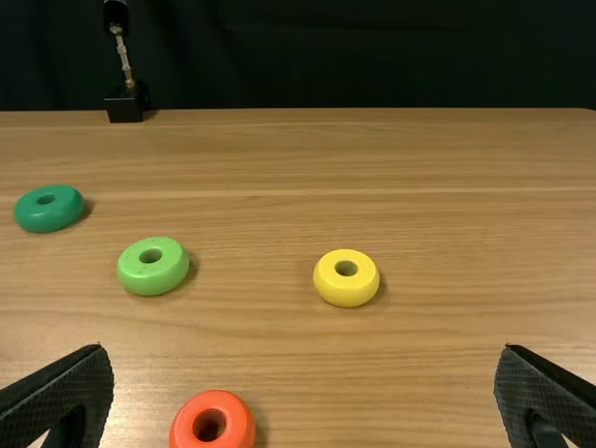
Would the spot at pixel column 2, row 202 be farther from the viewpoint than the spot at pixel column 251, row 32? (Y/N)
N.
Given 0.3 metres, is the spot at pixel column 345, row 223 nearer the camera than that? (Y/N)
N.
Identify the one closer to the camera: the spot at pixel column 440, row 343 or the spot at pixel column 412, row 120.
Of the spot at pixel column 412, row 120 and the spot at pixel column 440, row 343, the one nearer the lens is the spot at pixel column 440, row 343.
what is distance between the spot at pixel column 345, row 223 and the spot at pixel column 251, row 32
A string stretched from the spot at pixel column 345, row 223 to the spot at pixel column 251, row 32 would measure 0.432 metres.
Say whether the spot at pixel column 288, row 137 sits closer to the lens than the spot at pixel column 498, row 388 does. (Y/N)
N.
